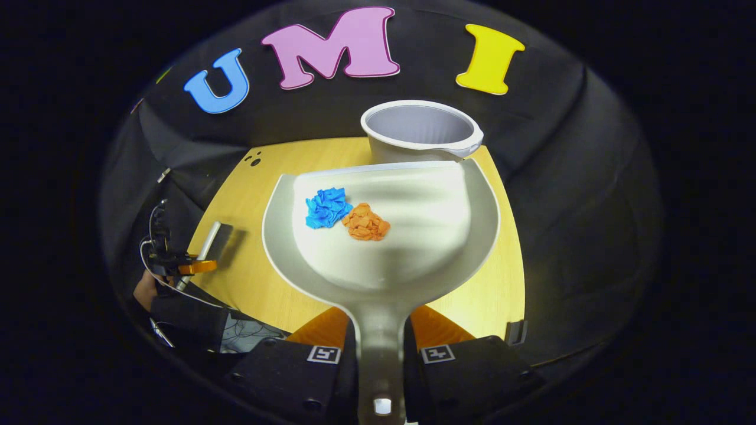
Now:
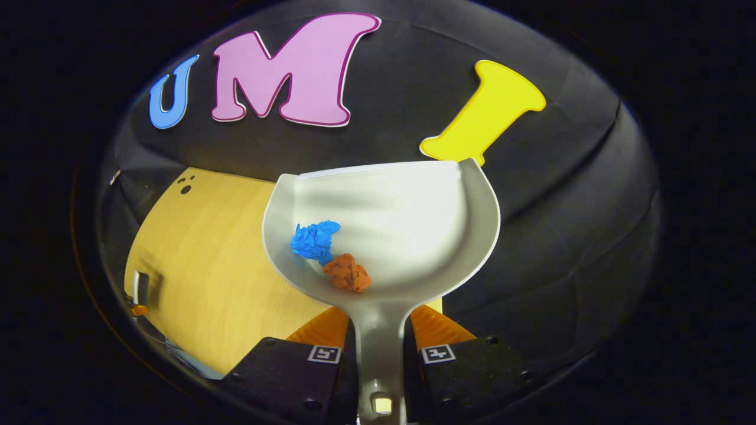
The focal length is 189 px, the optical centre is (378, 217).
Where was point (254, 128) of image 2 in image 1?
[322, 90]
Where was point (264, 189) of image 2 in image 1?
[333, 144]
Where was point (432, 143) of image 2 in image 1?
[464, 77]
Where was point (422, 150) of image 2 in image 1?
[458, 82]
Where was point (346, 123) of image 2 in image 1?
[398, 71]
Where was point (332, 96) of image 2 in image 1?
[383, 56]
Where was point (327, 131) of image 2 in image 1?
[385, 80]
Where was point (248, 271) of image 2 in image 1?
hidden
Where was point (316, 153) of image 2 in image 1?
[379, 99]
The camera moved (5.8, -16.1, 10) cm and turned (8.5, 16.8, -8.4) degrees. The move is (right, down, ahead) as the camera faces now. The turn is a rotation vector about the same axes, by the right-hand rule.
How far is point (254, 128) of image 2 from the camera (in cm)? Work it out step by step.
In image 1: (322, 90)
Lens distortion: too large to triangulate
Depth by eye ≈ 31.9 cm
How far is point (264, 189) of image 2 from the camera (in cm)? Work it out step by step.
In image 1: (333, 144)
Lens distortion: too large to triangulate
Depth by eye ≈ 53.2 cm
